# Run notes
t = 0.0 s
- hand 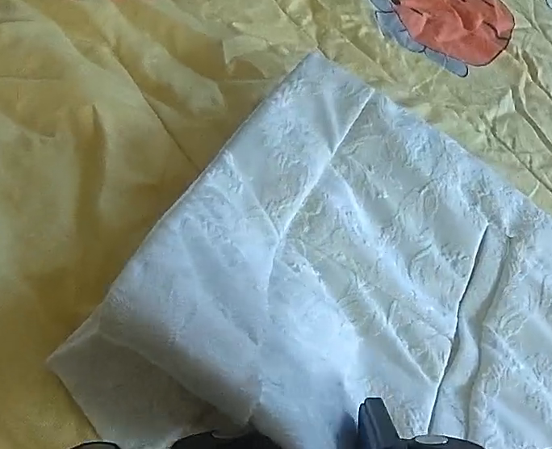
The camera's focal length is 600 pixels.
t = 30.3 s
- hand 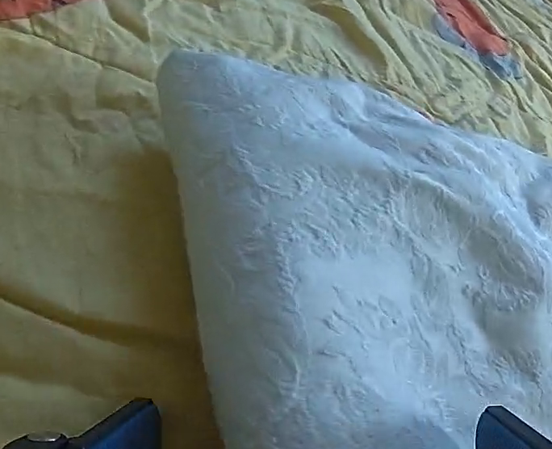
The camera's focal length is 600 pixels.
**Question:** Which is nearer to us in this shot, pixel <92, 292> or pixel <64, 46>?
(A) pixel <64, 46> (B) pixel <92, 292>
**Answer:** B

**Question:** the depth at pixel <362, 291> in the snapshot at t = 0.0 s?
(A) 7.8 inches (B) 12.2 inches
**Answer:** A

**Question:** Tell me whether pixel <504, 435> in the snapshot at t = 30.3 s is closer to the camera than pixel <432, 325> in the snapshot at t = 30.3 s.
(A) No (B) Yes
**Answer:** B

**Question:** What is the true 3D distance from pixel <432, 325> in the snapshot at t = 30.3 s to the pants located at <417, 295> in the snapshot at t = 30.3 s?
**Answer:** 0.4 inches

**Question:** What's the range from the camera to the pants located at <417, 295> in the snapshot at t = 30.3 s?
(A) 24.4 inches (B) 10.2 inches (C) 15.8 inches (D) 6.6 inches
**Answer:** D

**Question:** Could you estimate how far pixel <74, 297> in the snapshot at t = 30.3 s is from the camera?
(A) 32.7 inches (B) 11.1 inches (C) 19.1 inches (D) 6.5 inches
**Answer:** D

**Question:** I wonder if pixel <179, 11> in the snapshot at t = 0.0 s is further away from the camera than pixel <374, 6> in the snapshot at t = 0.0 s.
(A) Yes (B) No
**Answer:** B

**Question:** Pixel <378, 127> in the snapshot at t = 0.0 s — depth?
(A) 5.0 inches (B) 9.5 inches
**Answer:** B

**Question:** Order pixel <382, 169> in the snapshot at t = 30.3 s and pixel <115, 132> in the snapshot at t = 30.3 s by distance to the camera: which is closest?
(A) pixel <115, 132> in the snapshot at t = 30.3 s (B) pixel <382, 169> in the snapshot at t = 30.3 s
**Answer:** B

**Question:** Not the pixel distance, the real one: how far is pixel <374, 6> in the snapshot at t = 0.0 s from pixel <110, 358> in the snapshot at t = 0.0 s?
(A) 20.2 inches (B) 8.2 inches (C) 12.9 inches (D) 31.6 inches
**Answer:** C

